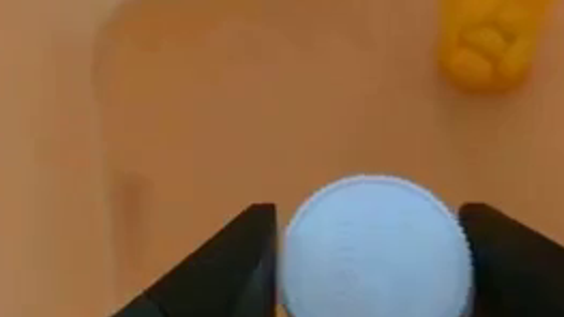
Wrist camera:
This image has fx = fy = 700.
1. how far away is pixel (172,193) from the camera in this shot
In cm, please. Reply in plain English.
The depth of pixel (172,193) is 17.0 cm.
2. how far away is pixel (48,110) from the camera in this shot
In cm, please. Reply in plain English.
The depth of pixel (48,110) is 18.3 cm.
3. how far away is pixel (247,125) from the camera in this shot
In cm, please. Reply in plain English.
The depth of pixel (247,125) is 17.1 cm.
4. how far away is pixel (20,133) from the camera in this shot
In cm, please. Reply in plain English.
The depth of pixel (20,133) is 18.2 cm.
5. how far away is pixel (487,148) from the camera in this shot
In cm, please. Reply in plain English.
The depth of pixel (487,148) is 15.8 cm.
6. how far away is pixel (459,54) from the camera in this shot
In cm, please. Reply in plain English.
The depth of pixel (459,54) is 14.9 cm.
